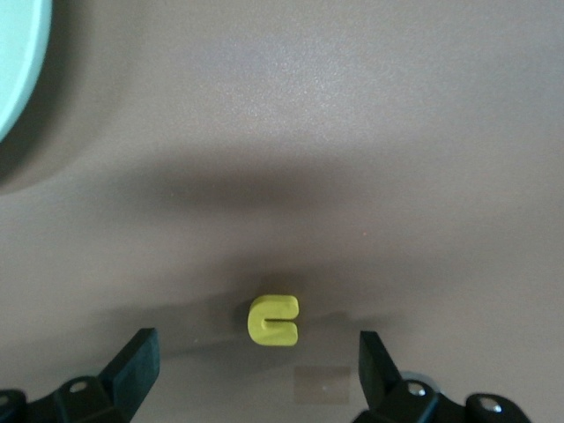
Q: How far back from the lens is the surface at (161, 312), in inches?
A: 6.7 in.
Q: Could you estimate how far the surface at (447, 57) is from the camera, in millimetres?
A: 147 mm.
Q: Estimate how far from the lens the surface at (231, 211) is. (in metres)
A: 0.160 m.
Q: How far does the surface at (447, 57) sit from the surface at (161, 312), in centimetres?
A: 17.8 cm.
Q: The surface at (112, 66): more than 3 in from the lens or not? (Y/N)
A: Y.
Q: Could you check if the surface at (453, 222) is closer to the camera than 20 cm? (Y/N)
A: Y.
